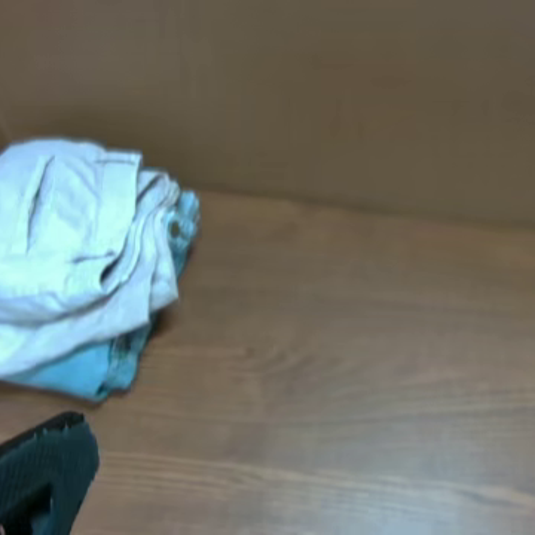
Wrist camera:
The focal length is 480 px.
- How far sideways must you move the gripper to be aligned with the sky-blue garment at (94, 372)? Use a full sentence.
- The off-center distance of the sky-blue garment from the gripper centerline is 0.210 m to the left.
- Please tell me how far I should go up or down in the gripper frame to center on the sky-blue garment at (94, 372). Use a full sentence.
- The up/down move of the end effector in its own frame that lines it up with the sky-blue garment at (94, 372) is 0.207 m down.
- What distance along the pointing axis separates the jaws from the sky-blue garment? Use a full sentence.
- Along the tool axis, the sky-blue garment sits beyond the tool tip by 0.282 m.
